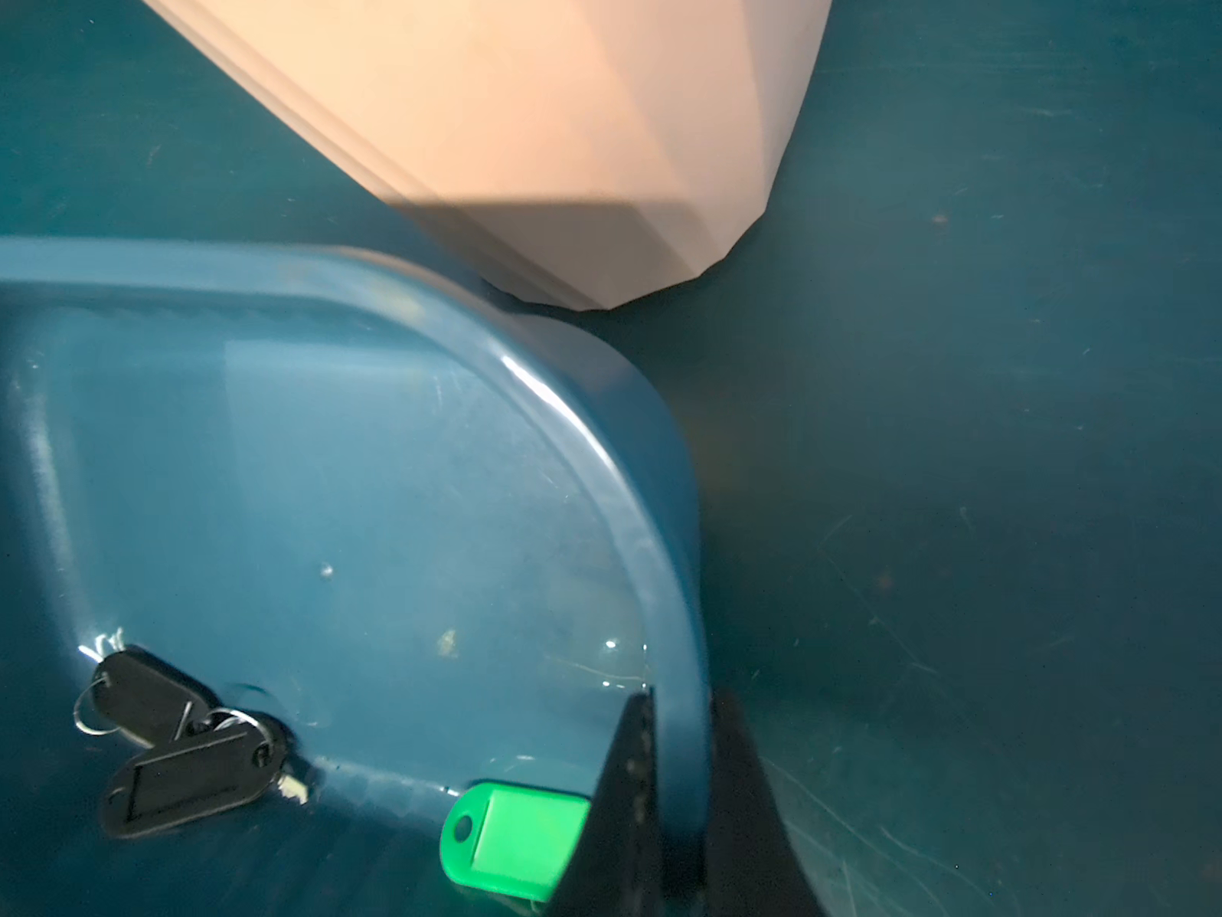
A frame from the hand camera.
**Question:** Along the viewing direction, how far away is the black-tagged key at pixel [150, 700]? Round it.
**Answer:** 16 centimetres.

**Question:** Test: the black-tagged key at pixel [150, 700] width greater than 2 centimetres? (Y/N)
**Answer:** Y.

